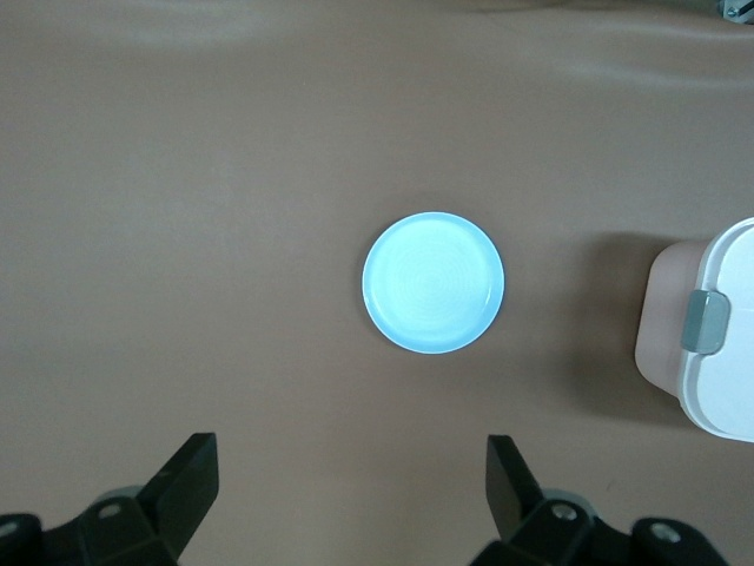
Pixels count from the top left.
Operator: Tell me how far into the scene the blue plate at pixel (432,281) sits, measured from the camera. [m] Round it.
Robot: 0.61 metres
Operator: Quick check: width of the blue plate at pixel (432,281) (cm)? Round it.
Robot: 19 centimetres
